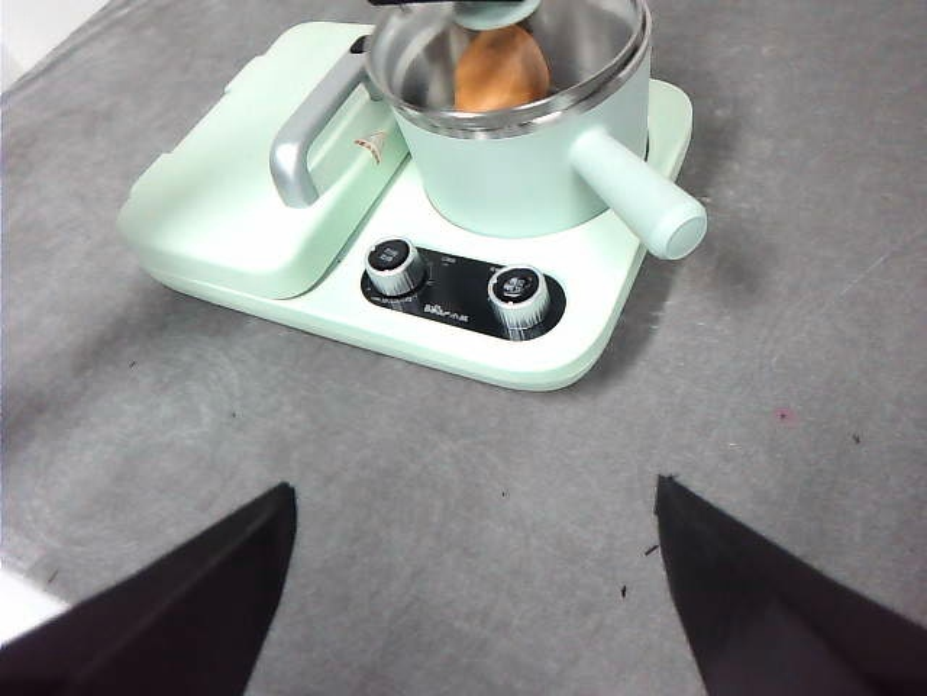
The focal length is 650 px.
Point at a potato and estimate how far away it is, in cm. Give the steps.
Pixel: (500, 65)
Edge pixels: (456, 76), (544, 61)
Size in pixels = √((544 − 456)² + (76 − 61)²) = 89 px
Physical size ≈ 5.2 cm
Depth = focal length × physical size ÷ size in pixels = 650 × 5.2 ÷ 89 = 38.0 cm
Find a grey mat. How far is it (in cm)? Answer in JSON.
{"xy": [811, 437], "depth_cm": 35.5}
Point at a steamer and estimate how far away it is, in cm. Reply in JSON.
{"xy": [522, 166], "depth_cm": 35.8}
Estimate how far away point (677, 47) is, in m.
0.570
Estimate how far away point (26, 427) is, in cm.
48.3
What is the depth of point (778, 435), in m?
0.360
